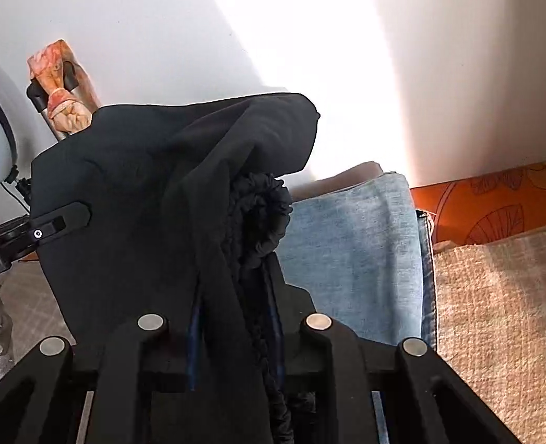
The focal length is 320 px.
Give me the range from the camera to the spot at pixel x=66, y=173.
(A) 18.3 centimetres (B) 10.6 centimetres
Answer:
A
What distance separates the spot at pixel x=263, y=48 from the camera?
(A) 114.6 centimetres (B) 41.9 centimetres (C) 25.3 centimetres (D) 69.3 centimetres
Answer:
C
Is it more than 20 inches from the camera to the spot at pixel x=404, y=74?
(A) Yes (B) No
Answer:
B
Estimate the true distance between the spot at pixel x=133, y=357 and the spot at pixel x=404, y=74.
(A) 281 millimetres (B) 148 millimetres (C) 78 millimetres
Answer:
A
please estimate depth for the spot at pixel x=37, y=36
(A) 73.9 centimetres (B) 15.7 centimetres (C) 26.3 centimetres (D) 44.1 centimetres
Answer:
C
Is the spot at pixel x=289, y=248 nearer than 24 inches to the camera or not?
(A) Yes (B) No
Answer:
A
